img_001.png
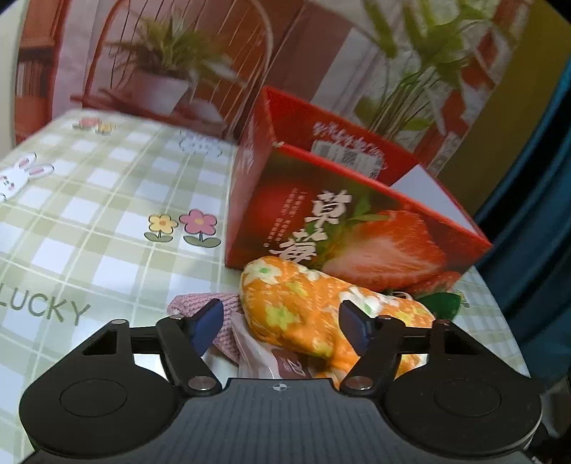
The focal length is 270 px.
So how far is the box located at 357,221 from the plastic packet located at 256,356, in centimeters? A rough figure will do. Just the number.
13
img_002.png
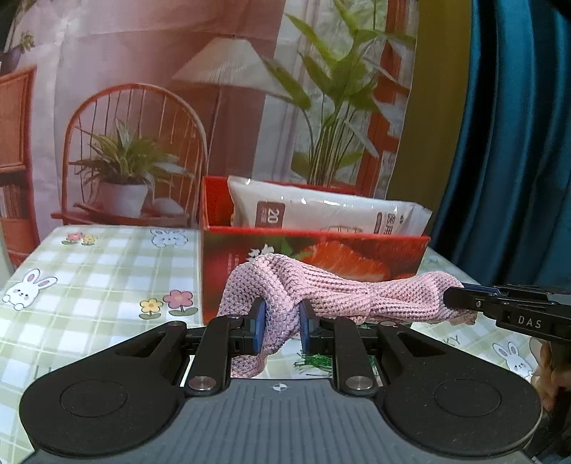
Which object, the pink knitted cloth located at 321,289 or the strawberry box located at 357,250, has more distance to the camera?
strawberry box
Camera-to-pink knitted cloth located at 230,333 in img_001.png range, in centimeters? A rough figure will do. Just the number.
19
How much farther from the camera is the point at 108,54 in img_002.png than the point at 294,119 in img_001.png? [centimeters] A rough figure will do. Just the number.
6
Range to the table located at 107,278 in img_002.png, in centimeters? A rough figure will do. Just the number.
33
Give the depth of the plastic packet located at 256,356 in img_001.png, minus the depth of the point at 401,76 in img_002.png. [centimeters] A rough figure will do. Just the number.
-42
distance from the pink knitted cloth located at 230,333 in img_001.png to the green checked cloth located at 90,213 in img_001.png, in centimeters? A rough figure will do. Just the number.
18
